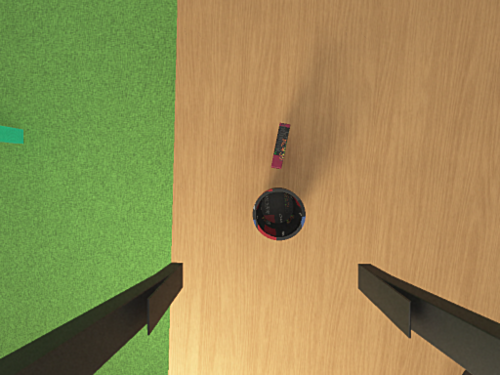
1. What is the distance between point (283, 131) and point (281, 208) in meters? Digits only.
0.12
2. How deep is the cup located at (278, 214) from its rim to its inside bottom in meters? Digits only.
0.06
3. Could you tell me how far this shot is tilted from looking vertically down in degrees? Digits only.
7
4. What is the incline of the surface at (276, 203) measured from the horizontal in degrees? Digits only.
0
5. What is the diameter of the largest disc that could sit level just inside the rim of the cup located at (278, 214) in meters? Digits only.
0.06
